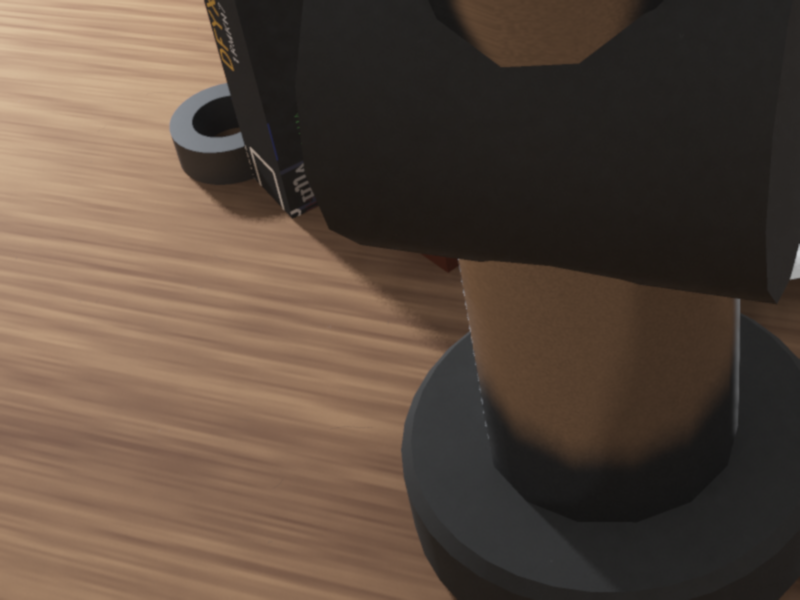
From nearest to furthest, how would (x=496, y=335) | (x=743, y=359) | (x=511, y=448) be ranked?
(x=496, y=335), (x=511, y=448), (x=743, y=359)

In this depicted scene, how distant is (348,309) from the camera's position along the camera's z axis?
0.602 metres

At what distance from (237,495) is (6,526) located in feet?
0.287

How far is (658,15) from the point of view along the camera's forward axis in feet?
1.091

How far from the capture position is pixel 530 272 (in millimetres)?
395

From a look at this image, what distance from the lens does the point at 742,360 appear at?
0.503 m

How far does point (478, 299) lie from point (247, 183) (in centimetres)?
27.0

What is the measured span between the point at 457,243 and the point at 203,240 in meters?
0.283

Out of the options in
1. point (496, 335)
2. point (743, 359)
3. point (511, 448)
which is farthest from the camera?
point (743, 359)

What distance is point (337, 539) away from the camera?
20.41 inches

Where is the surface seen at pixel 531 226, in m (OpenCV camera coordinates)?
(0.033, -0.018, 0.367)

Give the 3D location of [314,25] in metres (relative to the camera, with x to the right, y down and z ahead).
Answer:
(-0.021, -0.068, 0.364)

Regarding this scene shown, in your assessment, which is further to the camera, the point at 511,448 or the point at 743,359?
the point at 743,359

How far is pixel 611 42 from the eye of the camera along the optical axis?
1.105 ft

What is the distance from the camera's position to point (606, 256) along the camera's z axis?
0.367 meters

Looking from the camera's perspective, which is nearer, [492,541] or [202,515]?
[492,541]

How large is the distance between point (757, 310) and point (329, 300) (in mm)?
172

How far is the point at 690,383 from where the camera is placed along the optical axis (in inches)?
16.80

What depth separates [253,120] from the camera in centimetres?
62.8

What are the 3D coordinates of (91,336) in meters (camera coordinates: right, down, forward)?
(-0.129, 0.015, 0.614)

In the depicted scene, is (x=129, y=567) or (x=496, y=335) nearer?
(x=496, y=335)

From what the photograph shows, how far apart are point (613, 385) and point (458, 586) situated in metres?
0.101

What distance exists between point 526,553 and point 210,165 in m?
0.281
